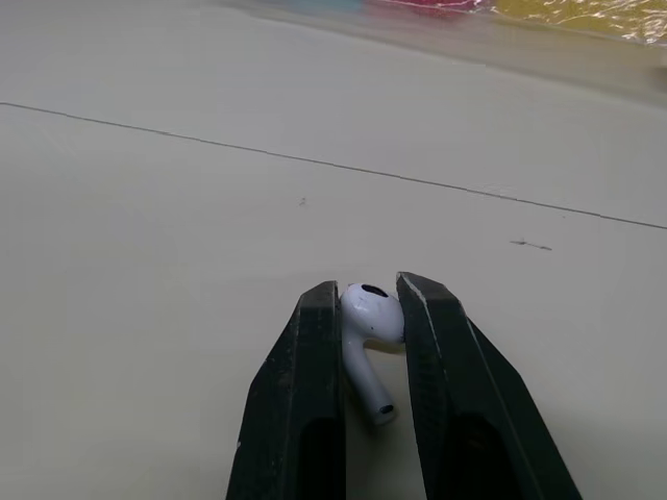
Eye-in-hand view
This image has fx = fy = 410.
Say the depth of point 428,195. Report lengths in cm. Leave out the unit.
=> 15.3
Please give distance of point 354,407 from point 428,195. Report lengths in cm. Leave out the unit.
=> 9.1
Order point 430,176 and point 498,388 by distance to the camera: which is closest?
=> point 498,388
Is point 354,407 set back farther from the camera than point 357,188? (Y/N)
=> N
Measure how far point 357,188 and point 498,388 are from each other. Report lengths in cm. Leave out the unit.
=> 10.3
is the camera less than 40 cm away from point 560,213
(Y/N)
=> Y
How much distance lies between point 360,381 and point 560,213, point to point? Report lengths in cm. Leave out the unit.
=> 10.9
